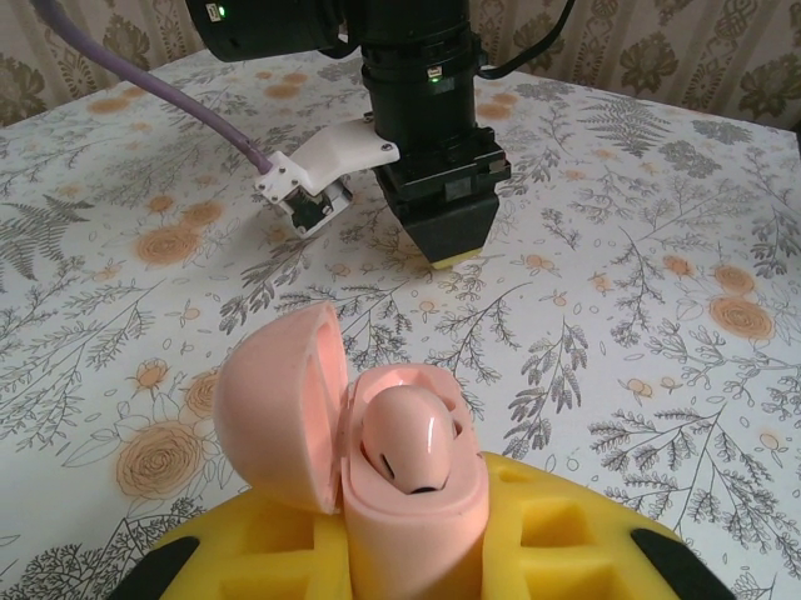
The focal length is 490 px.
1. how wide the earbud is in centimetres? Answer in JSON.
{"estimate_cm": 1.2}
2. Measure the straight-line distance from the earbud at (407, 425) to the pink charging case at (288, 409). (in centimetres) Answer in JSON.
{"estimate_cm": 1.6}
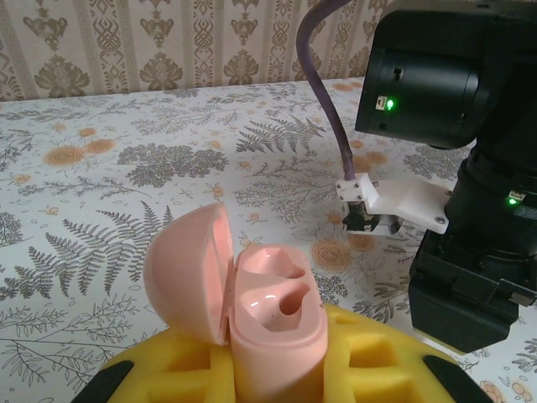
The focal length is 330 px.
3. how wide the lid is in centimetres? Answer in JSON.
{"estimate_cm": 1.9}
